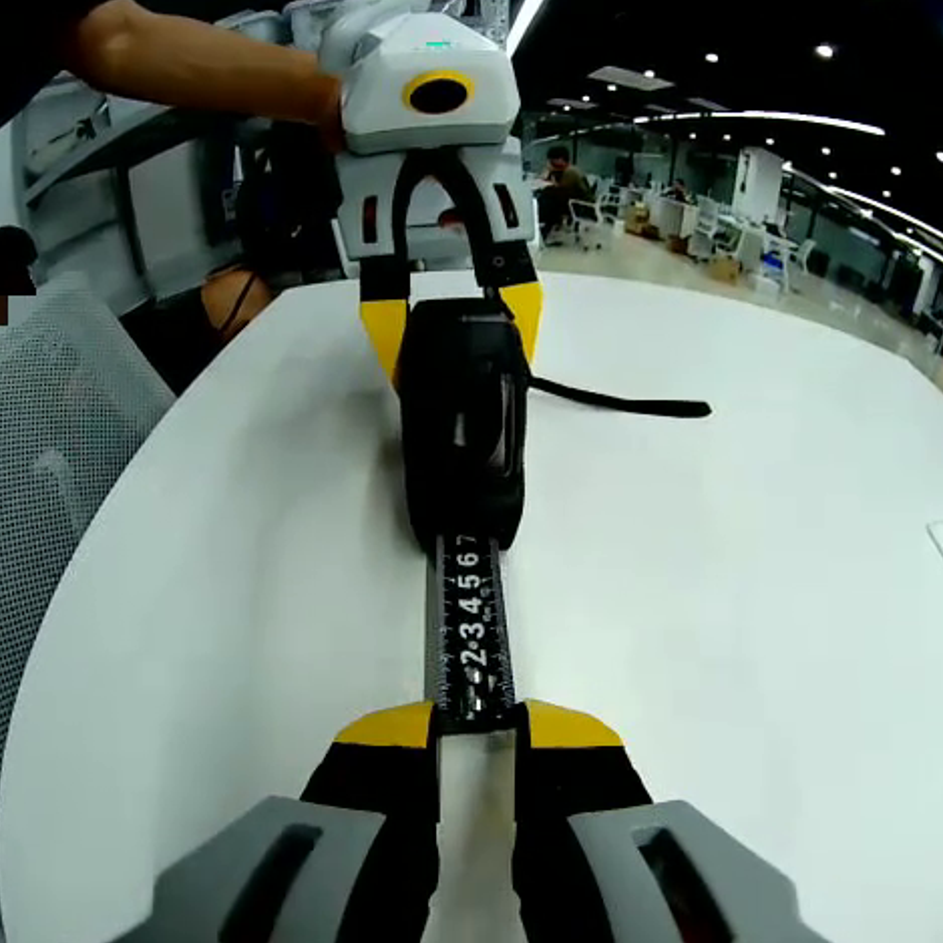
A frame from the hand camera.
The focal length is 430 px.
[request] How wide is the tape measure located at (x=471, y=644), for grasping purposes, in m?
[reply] Just about 0.023 m.
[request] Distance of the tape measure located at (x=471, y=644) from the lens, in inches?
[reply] 5.2 in from the camera.
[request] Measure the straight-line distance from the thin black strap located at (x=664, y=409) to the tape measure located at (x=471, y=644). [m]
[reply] It's about 0.209 m.
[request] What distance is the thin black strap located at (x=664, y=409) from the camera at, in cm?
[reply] Roughly 26.1 cm from the viewpoint.
